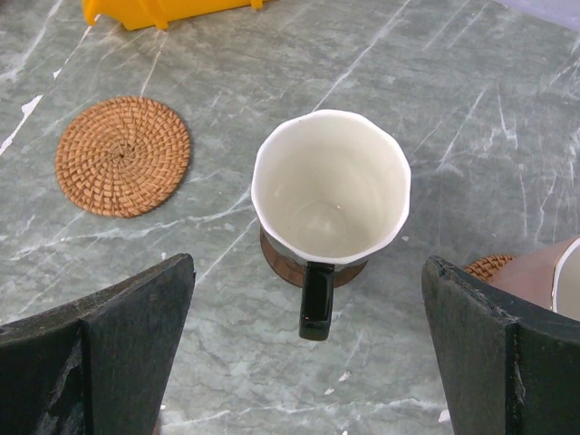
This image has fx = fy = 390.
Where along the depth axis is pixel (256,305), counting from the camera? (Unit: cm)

30.0

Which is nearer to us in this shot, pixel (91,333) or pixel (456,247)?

pixel (91,333)

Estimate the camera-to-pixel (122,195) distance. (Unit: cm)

32.2

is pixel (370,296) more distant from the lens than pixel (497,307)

Yes

